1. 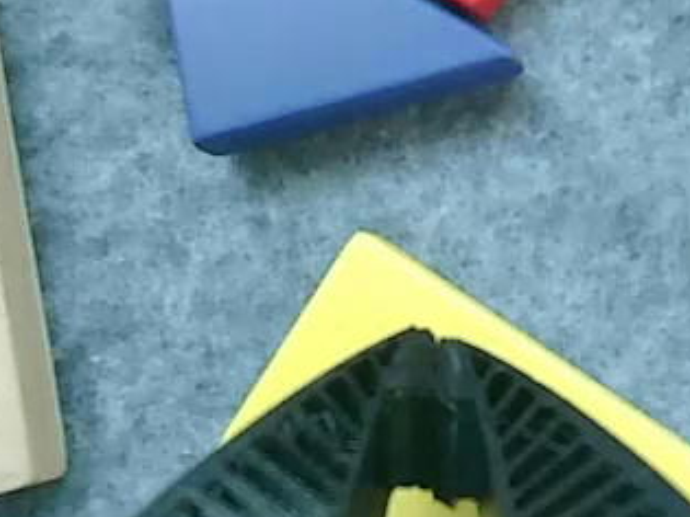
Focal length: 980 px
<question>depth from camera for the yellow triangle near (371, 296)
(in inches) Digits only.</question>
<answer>5.2</answer>
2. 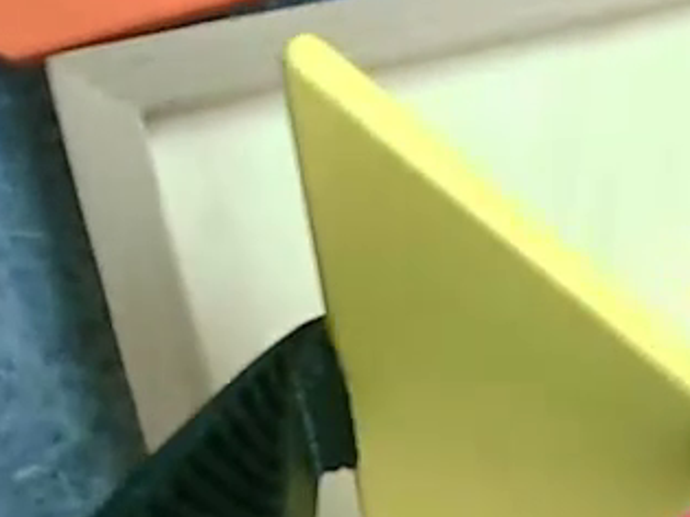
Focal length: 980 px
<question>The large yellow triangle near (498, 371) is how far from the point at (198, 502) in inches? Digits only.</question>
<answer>1.3</answer>
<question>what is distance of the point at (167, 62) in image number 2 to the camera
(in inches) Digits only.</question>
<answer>5.4</answer>
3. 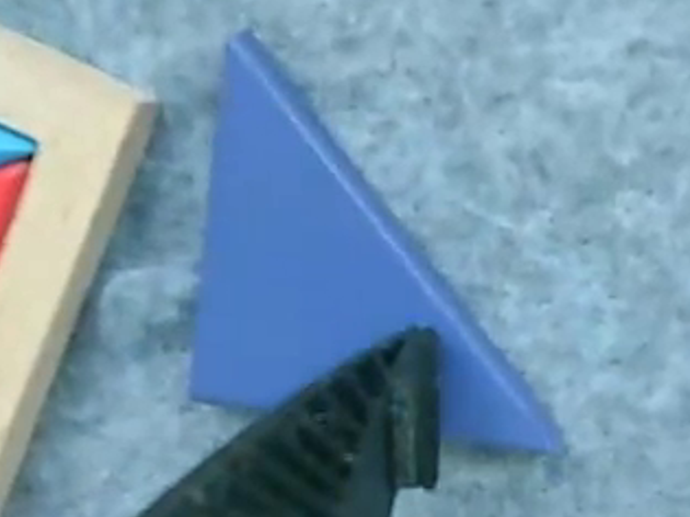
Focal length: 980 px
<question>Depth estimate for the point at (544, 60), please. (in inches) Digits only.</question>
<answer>4.9</answer>
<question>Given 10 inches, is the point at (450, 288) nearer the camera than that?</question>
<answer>yes</answer>
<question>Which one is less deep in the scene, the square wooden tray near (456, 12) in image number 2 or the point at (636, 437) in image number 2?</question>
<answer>point at (636, 437) in image number 2</answer>
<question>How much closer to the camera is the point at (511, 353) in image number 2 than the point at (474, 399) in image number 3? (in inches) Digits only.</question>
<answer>0.9</answer>
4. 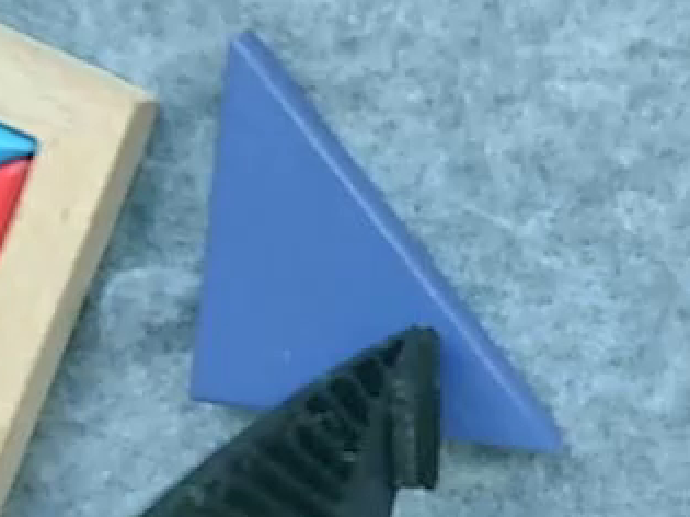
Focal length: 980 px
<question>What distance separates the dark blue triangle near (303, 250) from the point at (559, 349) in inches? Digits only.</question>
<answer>1.4</answer>
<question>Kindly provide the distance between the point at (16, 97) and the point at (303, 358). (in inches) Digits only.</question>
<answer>1.9</answer>
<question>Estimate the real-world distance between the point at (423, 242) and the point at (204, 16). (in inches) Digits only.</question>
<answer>1.6</answer>
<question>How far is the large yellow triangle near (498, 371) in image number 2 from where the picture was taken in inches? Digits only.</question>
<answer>4.2</answer>
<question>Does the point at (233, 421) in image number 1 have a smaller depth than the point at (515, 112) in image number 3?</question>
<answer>no</answer>
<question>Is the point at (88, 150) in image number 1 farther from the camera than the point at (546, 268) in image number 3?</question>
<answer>yes</answer>
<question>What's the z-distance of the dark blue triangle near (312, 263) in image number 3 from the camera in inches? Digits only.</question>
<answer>5.1</answer>
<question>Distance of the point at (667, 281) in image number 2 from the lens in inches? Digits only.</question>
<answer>6.0</answer>
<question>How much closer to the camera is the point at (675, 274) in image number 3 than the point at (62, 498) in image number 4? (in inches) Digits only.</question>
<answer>0.9</answer>
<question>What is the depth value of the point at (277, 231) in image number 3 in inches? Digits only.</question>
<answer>5.1</answer>
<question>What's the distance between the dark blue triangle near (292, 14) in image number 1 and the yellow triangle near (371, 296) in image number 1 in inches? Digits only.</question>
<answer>1.6</answer>
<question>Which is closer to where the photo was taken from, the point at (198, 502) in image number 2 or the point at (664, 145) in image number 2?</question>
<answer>point at (198, 502) in image number 2</answer>
